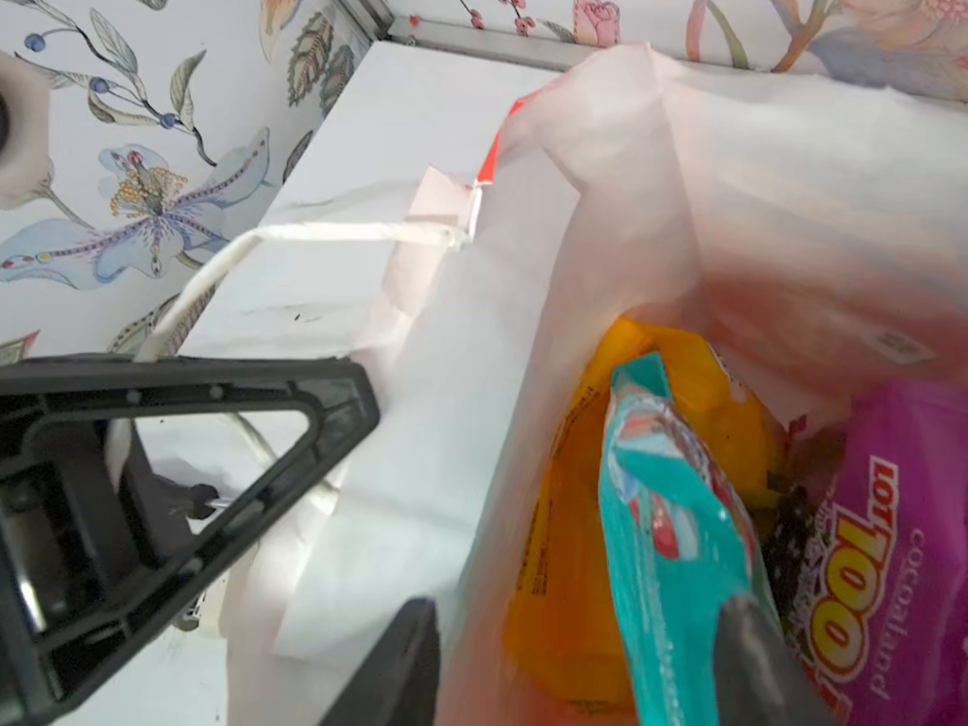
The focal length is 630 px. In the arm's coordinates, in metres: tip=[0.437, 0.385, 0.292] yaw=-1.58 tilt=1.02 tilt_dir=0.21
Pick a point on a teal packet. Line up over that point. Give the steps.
Teal packet: pixel (684, 562)
Where the gripper would land: (611, 636)
Gap right in the image ≈ 0.015 m
Gap up in the image ≈ 0.011 m
Image right, in the arm's axes = (cos(yaw), sin(yaw)) = (cos(-1.58), sin(-1.58)) = (-0.009, -1.000)
Image up, in the arm's axes = (-sin(yaw), cos(yaw)) = (1.000, -0.009)
Move = gap right · image right + gap up · image up = 0.015 · (-0.009, -1.000) + 0.011 · (1.000, -0.009) = (0.011, -0.015) m
Target = tip + move = (0.437, 0.385) + (0.011, -0.015) = (0.448, 0.370) m
Length of the move = √(0.011² + (-0.015)²) = 0.019 m
Lined up before moving (within 0.02 m)? 0.019 < 0.02, so yes
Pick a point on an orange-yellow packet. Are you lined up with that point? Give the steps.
Orange-yellow packet: pixel (565, 644)
Where the gripper would land: (611, 636)
Gap right in the image ≈ -0.050 m
Gap up in the image ≈ 0.000 m
Image right, in the arm's axes = (cos(yaw), sin(yaw)) = (cos(-1.58), sin(-1.58)) = (-0.009, -1.000)
Image up, in the arm's axes = (-sin(yaw), cos(yaw)) = (1.000, -0.009)
Move = gap right · image right + gap up · image up = -0.050 · (-0.009, -1.000) + 0.000 · (1.000, -0.009) = (0.000, 0.050) m
Target = tip + move = (0.437, 0.385) + (0.000, 0.050) = (0.437, 0.435) m
Length of the move = √(0.000² + 0.050²) = 0.050 m
Lined up (within 0.02 m)? 0.050 ≥ 0.02, so no
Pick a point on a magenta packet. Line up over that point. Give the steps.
Magenta packet: pixel (924, 533)
Where the gripper would land: (611, 636)
Gap right in the image ≈ 0.069 m
Gap up in the image ≈ 0.024 m
Image right, in the arm's axes = (cos(yaw), sin(yaw)) = (cos(-1.58), sin(-1.58)) = (-0.009, -1.000)
Image up, in the arm's axes = (-sin(yaw), cos(yaw)) = (1.000, -0.009)
Move = gap right · image right + gap up · image up = 0.069 · (-0.009, -1.000) + 0.024 · (1.000, -0.009) = (0.023, -0.069) m
Target = tip + move = (0.437, 0.385) + (0.023, -0.069) = (0.460, 0.316) m
Length of the move = √(0.023² + (-0.069)²) = 0.073 m
Lined up before moving (within 0.02 m)? 0.073 ≥ 0.02, so no
